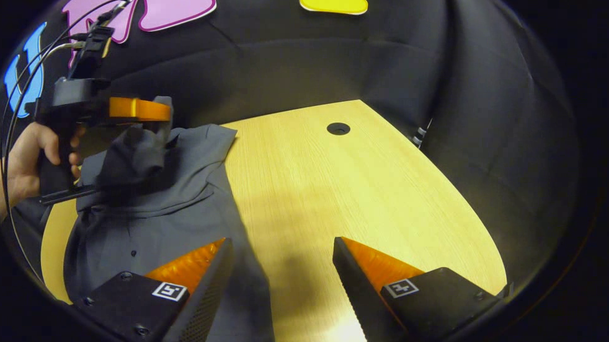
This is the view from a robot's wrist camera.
(1) point (x=255, y=101) or point (x=395, y=152) nearer to camera
Solution: point (x=395, y=152)
(2) Which has more distance from the camera: point (x=338, y=113) or point (x=203, y=199)?
Solution: point (x=338, y=113)
(3) I'd like the distance from the camera to point (x=422, y=34).
Solution: 36.0 cm
(4) So which is further, point (x=237, y=295) or point (x=254, y=178)?
Solution: point (x=254, y=178)
